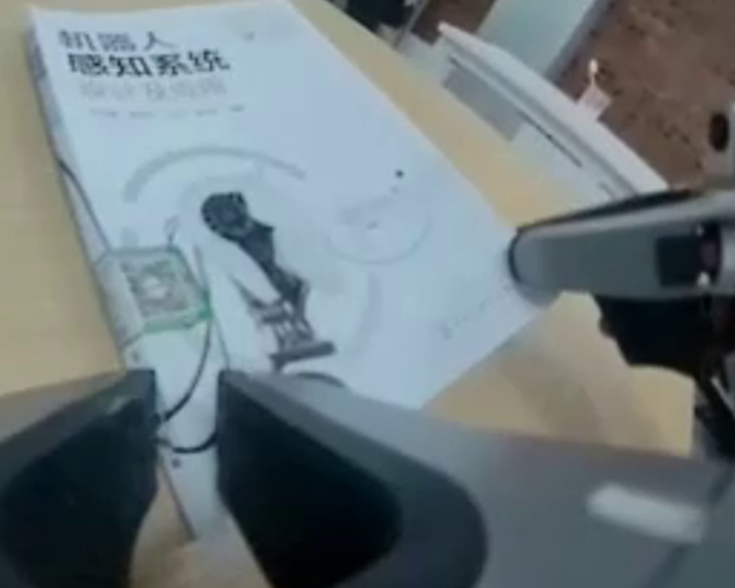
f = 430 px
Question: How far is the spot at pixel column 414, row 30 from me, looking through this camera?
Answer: approx. 348.6 centimetres

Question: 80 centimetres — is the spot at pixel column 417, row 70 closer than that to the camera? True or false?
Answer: true

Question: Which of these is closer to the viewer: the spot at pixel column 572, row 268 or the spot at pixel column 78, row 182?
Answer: the spot at pixel column 78, row 182

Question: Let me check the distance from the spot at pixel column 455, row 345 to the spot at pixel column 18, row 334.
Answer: approx. 15.8 centimetres

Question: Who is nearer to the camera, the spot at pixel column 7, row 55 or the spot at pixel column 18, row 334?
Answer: the spot at pixel column 18, row 334

